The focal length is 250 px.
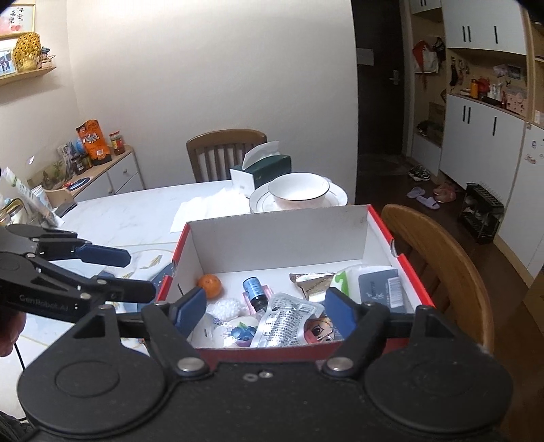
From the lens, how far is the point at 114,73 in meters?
1.038

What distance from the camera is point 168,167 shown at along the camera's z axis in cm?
139.5

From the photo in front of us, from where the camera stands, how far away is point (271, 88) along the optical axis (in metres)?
1.143

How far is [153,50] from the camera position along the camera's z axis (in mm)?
995

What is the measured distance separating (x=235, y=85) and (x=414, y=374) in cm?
135.6

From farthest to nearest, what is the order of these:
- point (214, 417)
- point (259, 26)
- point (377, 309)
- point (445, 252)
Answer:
point (259, 26)
point (445, 252)
point (377, 309)
point (214, 417)

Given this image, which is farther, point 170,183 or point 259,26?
point 170,183

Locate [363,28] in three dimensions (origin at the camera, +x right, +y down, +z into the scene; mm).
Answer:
(1080, -2277, 1976)

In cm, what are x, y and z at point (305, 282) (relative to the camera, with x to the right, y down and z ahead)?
(5.7, 7.3, 36.4)

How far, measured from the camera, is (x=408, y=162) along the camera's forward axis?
2.619m

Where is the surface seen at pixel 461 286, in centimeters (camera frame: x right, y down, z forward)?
(32.8, 9.0, 32.5)

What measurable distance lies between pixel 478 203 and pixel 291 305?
205.7cm

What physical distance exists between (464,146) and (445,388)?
2424 mm

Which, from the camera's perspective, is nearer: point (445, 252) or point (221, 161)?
point (445, 252)

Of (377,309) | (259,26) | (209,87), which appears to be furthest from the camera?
(209,87)

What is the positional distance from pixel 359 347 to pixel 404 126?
329.5cm

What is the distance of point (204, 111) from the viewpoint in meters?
1.210

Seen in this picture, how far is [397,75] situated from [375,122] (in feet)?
2.222

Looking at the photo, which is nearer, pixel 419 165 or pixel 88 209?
pixel 88 209

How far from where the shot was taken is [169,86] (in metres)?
1.122

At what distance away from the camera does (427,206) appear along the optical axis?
6.064 ft

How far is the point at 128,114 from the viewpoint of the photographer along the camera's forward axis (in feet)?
3.916

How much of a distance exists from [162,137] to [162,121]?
0.095 meters
